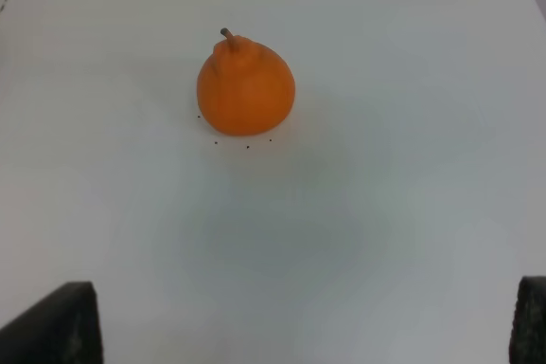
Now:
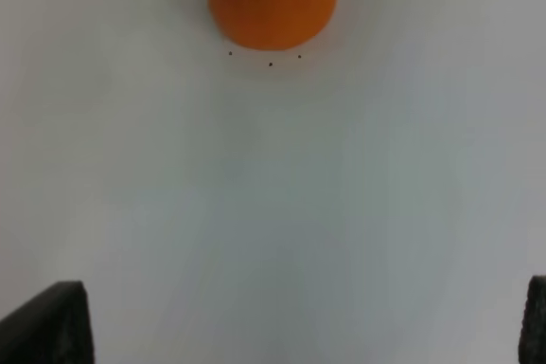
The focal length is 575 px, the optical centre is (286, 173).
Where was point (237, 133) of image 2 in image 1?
[222, 192]
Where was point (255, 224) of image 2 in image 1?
[239, 255]
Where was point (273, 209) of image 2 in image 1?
[255, 243]
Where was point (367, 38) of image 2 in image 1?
[322, 124]
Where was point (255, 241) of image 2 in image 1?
[240, 267]
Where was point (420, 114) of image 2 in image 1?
[369, 169]
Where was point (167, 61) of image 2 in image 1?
[163, 149]
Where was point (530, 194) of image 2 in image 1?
[466, 217]
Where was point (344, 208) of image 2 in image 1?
[315, 237]
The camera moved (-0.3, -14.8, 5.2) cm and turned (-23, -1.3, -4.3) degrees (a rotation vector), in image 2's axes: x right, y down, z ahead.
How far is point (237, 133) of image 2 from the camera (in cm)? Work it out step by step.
Same point in image 1: (222, 192)
Lens distortion: small
Without the rotation = (222, 192) rotated by (23, 1.3, 4.3) degrees = (239, -53)
Shift in y = -53 - 133 = -186 px
Pixels from centre = -53 - 173 = -226 px
Depth = (focal length * move down - pixels from centre * move ahead) / shift = (575 * (-14.8) - (-226) * 5.2) / (-186) = (-8510 - (-1175.2)) / (-186) = -7334.8 / (-186) = 39.4 cm
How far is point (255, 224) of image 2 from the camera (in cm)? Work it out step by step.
Same point in image 1: (239, 255)
Lens distortion: small
Without the rotation = (239, 255) rotated by (23, 1.3, 4.3) degrees = (254, 17)
Shift in y = 17 - 224 = -207 px
Pixels from centre = 17 - 173 = -156 px
Depth = (focal length * move down - pixels from centre * move ahead) / shift = (575 * (-14.8) - (-156) * 5.2) / (-207) = (-8510 - (-811.2)) / (-207) = -7698.8 / (-207) = 37.2 cm
